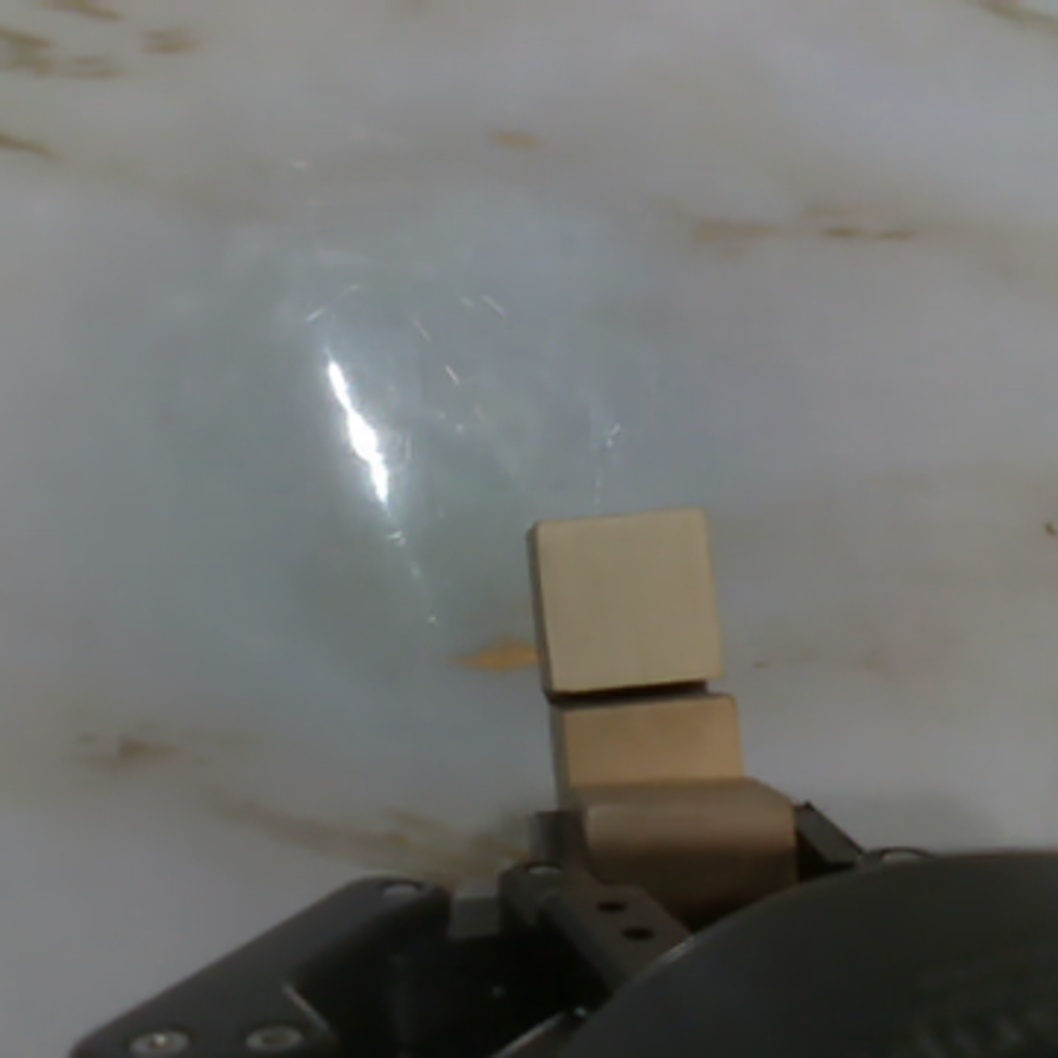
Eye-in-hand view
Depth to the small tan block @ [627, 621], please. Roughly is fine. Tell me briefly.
Looks like 227 millimetres.
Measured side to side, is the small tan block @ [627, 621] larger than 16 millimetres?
Yes
